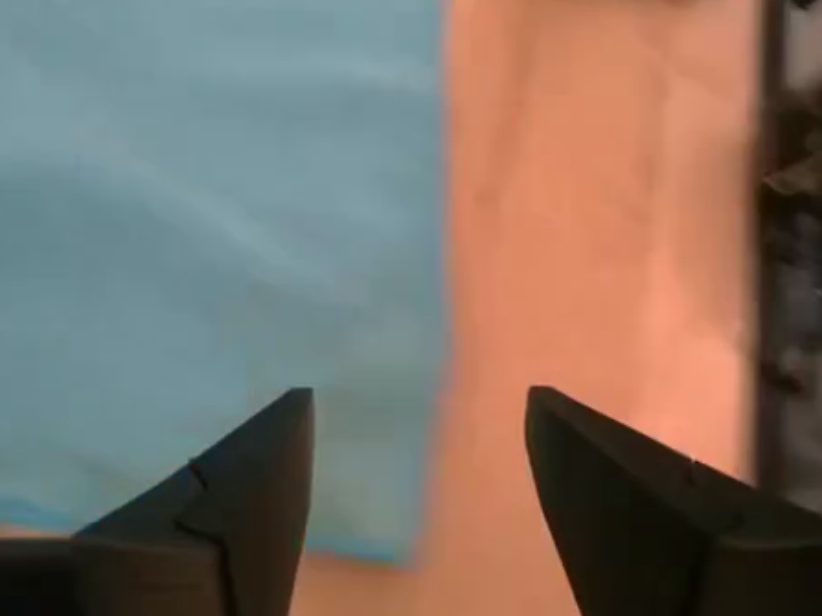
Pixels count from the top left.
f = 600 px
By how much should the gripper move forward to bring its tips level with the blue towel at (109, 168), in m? 0.091
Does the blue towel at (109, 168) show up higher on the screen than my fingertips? yes
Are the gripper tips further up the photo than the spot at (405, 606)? yes
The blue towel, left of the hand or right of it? left
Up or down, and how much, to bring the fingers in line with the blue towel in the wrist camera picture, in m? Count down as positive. -0.035
